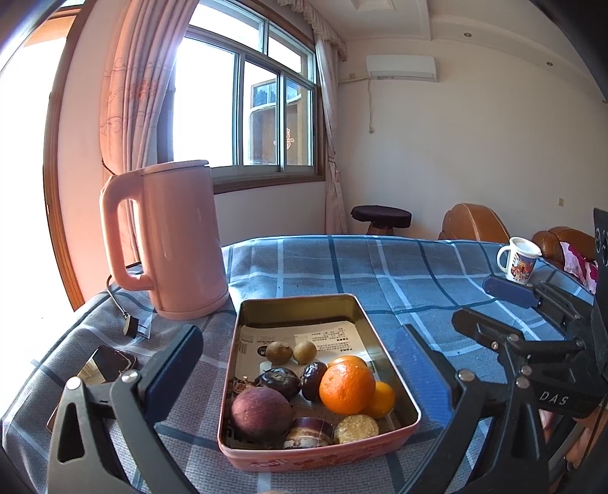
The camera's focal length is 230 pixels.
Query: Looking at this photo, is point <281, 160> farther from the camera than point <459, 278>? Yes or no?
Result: yes
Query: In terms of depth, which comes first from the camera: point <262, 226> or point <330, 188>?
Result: point <262, 226>
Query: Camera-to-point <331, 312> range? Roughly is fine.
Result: 0.3 m
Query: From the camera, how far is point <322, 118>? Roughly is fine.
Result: 2.1 m
